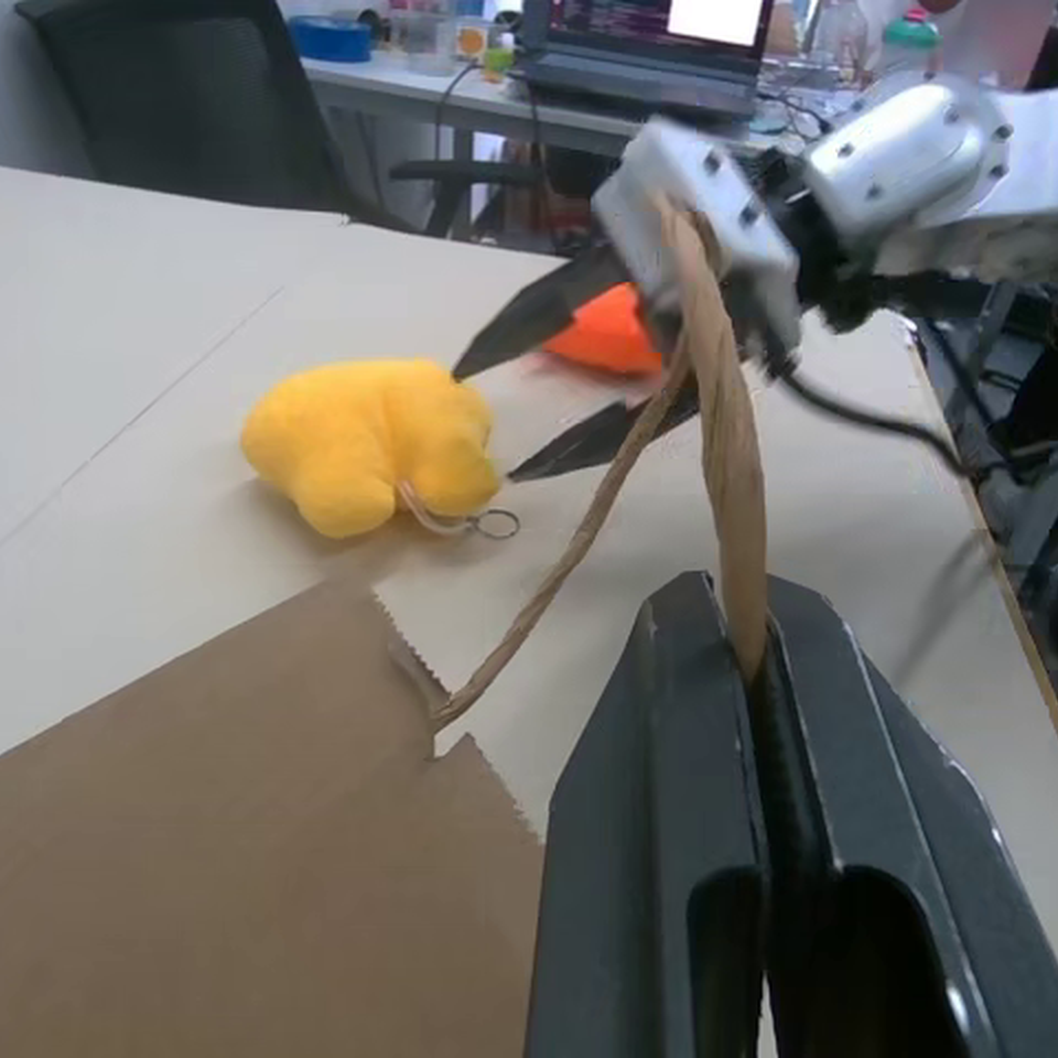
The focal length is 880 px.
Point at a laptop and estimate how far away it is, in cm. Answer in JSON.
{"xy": [677, 56], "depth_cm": 110.6}
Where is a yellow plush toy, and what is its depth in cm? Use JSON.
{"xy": [340, 435], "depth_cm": 35.2}
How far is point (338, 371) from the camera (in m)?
0.376
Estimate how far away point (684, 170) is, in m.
0.265
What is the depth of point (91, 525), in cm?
36.4
